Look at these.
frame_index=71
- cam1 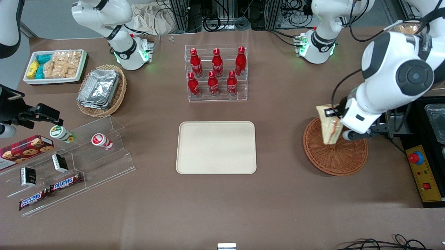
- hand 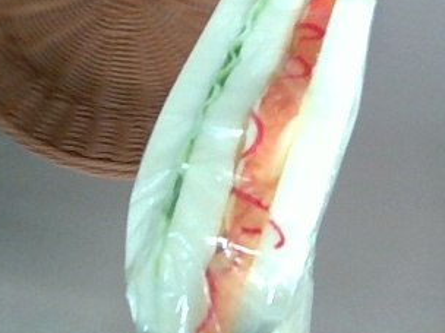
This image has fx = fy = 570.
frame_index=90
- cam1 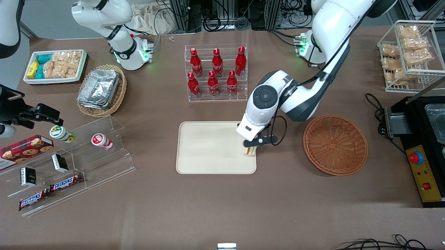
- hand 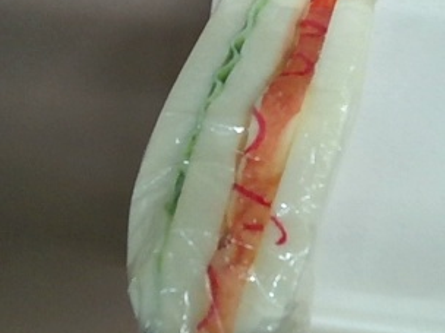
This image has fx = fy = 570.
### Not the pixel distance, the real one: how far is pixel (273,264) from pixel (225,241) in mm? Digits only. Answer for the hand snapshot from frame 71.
12

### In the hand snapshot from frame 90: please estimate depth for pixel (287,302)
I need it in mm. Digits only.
133

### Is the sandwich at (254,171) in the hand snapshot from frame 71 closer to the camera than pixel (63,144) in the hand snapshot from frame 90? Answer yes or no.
yes

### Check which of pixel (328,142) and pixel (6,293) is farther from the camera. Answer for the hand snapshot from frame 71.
pixel (6,293)

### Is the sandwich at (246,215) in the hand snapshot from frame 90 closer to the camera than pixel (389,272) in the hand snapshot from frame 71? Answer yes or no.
yes

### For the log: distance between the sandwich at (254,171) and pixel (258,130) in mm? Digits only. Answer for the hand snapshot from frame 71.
11

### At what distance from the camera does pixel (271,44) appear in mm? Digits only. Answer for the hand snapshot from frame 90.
162

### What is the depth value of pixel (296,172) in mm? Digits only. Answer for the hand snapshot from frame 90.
143

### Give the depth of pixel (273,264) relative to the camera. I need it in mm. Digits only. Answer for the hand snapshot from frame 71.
134

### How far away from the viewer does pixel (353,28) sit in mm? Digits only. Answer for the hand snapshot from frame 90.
163

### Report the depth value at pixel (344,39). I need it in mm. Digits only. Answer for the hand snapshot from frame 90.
161

